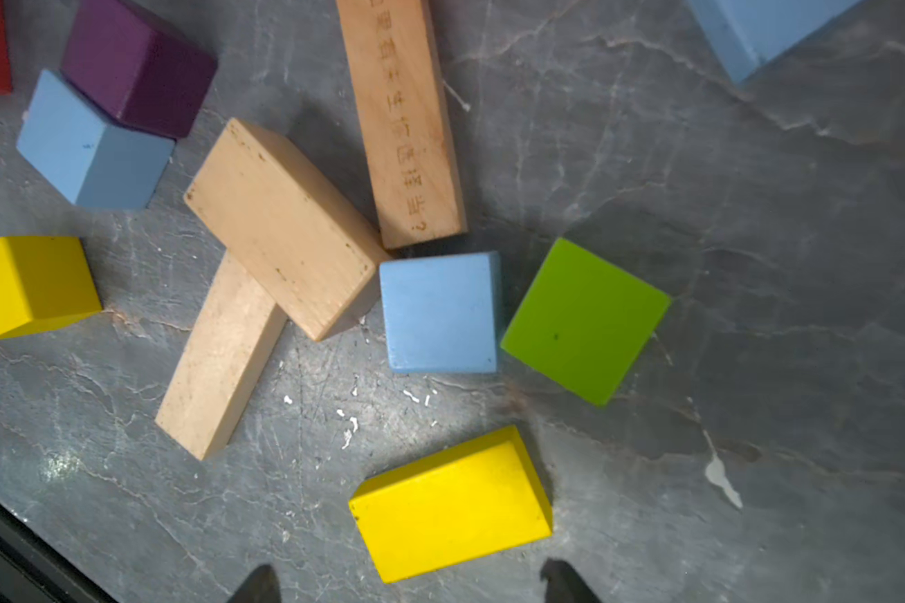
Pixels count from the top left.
Tell me the distance between the blue cube at pixel (439, 312) and the worktop at pixel (840, 338).
Approximately 0.107 m.
Tell me the distance between the green cube at pixel (583, 321) and the yellow brick at pixel (450, 505).
Approximately 0.070 m.
Which is the more distant of the green cube at pixel (583, 321) and the yellow brick?
It would be the yellow brick.
width of the green cube at pixel (583, 321)?
roughly 0.030 m
How wide does the blue cube at pixel (439, 312) measure?
Probably around 0.031 m.
Tell me how far into the scene the blue cube at pixel (439, 312) sits, measured from the camera.
0.124 m, roughly.
